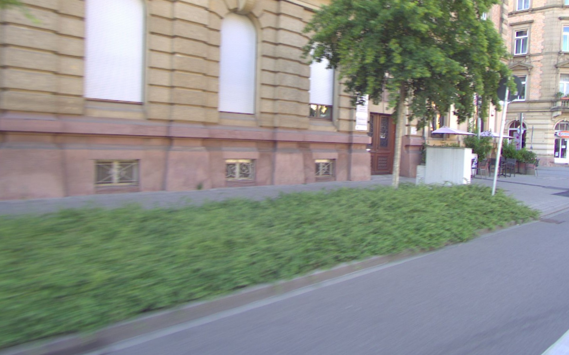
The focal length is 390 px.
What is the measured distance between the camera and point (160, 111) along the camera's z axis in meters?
9.75

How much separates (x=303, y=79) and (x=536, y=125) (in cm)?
2622

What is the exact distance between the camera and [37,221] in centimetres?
484

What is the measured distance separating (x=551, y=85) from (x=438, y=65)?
99.7ft

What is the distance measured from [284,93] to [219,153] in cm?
278

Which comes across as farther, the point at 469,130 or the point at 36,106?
the point at 469,130

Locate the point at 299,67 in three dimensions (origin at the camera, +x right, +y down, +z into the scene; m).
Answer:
(0.46, -3.37, 12.19)

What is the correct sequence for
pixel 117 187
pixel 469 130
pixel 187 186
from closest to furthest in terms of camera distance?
pixel 117 187, pixel 187 186, pixel 469 130

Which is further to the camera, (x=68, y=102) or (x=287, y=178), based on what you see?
(x=287, y=178)

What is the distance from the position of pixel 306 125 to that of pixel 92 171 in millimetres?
6520

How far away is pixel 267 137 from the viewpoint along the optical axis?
1174 centimetres

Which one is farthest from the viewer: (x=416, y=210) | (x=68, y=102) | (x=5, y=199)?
(x=68, y=102)

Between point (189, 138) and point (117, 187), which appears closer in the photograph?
point (117, 187)

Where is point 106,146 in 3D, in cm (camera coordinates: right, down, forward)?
(-407, -69, 908)

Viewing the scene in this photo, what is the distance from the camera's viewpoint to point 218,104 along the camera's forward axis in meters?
11.1

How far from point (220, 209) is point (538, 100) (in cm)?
3390

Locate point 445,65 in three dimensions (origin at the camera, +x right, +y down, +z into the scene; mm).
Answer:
(3349, -2235, 7883)

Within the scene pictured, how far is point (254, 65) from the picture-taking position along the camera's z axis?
461 inches

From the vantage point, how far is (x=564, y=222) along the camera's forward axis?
26.7ft

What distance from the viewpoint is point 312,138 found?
12888 mm

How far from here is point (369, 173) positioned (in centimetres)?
1447

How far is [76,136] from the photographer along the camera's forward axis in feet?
28.8

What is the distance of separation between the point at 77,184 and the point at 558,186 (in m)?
15.8
